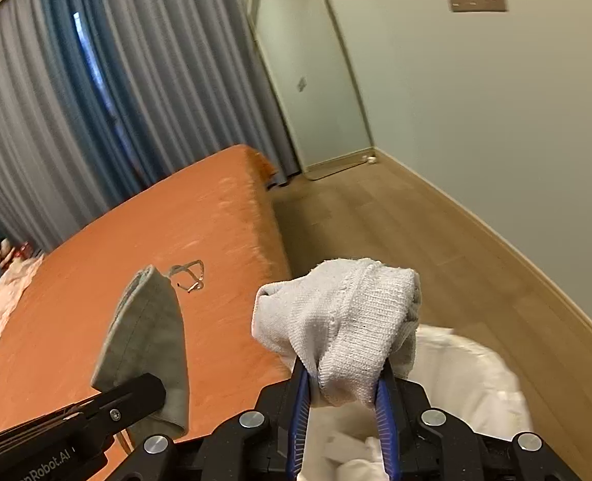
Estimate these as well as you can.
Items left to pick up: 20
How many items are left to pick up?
20 items
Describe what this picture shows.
A black gripper holds a pale knitted item above a white-lined bin, beside a bed in a room with curtains and a wooden floor.
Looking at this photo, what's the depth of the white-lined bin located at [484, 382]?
Approximately 10.7in
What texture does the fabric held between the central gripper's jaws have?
A ribbed knit
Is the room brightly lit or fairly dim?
The room is fairly dim, with soft indoor light.
